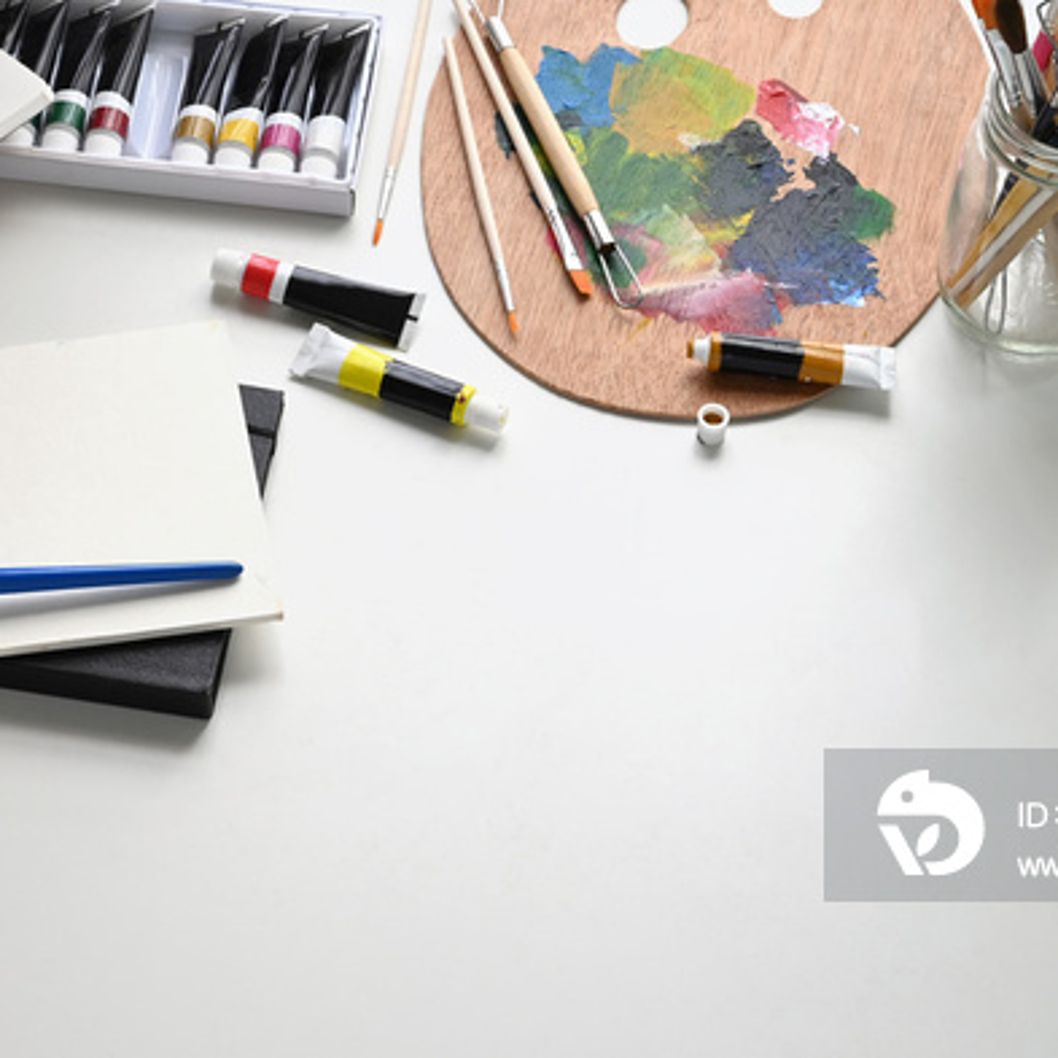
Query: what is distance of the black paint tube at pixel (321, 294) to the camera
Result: 1178 mm
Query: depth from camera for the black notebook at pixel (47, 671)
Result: 1068 mm
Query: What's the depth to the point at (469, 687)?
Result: 1083 mm
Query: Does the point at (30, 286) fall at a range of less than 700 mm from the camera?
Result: no
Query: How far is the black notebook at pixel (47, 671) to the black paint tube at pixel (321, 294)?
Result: 209 mm
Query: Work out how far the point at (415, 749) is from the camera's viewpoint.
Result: 1069 mm
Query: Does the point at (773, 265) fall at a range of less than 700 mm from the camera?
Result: no
